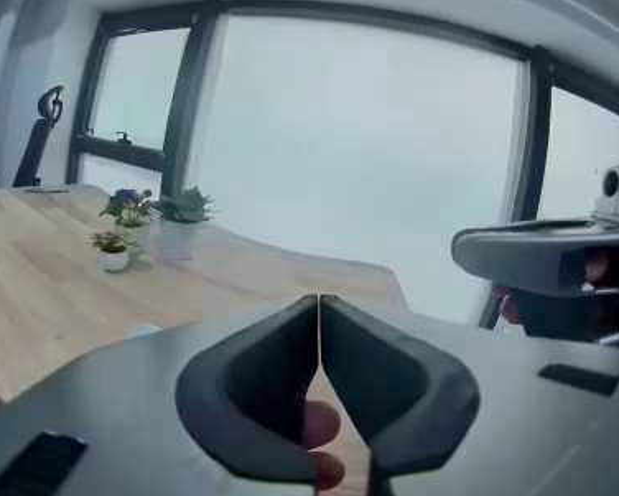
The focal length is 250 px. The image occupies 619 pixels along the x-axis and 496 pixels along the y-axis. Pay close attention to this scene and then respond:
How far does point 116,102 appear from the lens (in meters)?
1.15

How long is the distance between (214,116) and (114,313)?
1.07 meters

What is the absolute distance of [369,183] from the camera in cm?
104.3

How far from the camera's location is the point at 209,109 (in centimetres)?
106.7

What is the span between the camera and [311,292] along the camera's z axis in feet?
1.89

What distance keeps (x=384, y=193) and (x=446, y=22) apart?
33.46 inches

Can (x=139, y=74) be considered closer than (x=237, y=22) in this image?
No

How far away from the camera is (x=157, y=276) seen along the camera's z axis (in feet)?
1.60

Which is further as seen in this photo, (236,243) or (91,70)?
(91,70)

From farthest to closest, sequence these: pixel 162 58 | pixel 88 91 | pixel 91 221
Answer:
pixel 88 91, pixel 162 58, pixel 91 221

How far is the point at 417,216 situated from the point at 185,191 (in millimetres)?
926

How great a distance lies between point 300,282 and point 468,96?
3.489 feet

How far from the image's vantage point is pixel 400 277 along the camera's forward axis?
115.1 centimetres

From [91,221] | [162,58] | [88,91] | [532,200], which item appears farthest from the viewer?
[88,91]

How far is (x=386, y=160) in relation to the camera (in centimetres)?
100.0

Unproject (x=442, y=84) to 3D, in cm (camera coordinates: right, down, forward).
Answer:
(60.0, -68.8, 85.2)

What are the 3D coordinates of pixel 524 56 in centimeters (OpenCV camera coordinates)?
(101.8, -80.3, 69.2)

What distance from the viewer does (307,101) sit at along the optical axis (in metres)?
0.97

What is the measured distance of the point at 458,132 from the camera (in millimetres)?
910

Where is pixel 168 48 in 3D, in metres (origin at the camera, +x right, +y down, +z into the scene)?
(-0.810, -1.049, 0.970)

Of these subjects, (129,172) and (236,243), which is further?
(129,172)

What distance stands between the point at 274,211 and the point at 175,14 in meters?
1.25

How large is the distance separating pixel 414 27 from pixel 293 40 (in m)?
0.57
